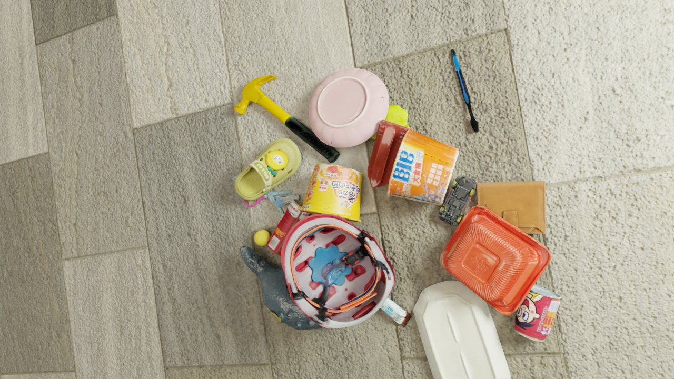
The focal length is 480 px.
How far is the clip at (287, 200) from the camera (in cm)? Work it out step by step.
Endpoints: (276, 201), (299, 197)
Actual span ≈ 5.6 cm
Span in pixels = √((299 − 276)² + (201 − 197)²) = 23 px
Depth = focal length × actual span / span in pixels = 480 × 5.6 / 23 = 116.9 cm
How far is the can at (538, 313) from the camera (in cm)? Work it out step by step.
Endpoints: (546, 288), (527, 338)
Actual span ≈ 10.4 cm
Span in pixels = √((546 − 527)² + (338 − 288)²) = 53 px
Depth = focal length × actual span / span in pixels = 480 × 10.4 / 53 = 94.2 cm
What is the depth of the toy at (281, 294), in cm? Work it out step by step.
Endpoints: (244, 246), (302, 329)
Actual span ≈ 23.6 cm
Span in pixels = √((302 − 244)² + (329 − 246)²) = 101 px
Depth = focal length × actual span / span in pixels = 480 × 23.6 / 101 = 112.2 cm
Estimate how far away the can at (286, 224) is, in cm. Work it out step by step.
Endpoints: (299, 204), (267, 247)
Actual span ≈ 12.7 cm
Span in pixels = √((299 − 267)² + (247 − 204)²) = 54 px
Depth = focal length × actual span / span in pixels = 480 × 12.7 / 54 = 112.9 cm
